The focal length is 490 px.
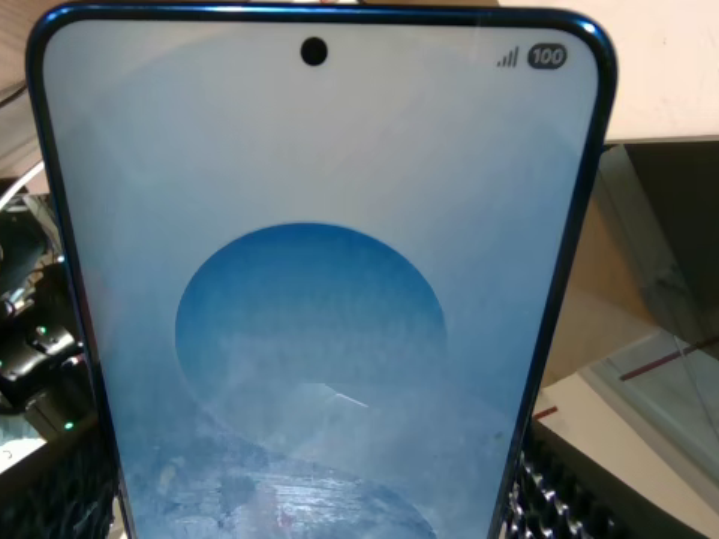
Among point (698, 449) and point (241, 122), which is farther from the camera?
point (698, 449)

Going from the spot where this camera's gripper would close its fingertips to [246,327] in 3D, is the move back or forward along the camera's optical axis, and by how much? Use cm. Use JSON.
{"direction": "back", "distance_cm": 1.8}

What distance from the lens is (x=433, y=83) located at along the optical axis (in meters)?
0.06

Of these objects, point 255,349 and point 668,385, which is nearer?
point 255,349

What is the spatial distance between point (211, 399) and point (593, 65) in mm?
75

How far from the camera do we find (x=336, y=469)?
3.51 inches

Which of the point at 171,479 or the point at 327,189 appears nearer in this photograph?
the point at 327,189

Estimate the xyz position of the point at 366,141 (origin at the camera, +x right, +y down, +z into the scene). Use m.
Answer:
(0.001, -0.017, 0.066)

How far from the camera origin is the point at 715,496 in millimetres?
2219

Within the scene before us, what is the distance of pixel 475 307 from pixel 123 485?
7.4 cm

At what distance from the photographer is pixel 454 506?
0.09 metres

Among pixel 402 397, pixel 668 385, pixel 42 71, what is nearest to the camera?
pixel 42 71

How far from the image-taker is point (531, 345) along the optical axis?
0.260ft

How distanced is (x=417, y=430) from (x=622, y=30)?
68.2 cm

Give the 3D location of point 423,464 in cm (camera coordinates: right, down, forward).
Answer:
(1.1, 3.5, 8.8)

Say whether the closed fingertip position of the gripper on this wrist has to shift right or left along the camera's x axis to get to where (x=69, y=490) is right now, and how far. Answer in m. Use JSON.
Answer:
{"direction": "left", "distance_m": 0.035}

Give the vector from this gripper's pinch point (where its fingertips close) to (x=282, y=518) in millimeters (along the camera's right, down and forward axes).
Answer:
(-6, 16, 0)

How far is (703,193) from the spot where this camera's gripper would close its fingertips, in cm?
89.8

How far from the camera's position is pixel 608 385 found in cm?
284.0

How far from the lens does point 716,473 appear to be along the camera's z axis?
2.20 metres

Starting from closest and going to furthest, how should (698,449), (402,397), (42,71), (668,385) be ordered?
(42,71) → (402,397) → (698,449) → (668,385)

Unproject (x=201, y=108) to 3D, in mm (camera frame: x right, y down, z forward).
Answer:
(-21, -21, 63)

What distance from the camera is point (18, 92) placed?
0.38m

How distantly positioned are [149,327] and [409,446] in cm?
4.9

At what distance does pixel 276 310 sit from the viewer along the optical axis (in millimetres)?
75

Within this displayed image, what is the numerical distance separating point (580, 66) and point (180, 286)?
6.3 centimetres

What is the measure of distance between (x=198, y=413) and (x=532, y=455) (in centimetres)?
5.7
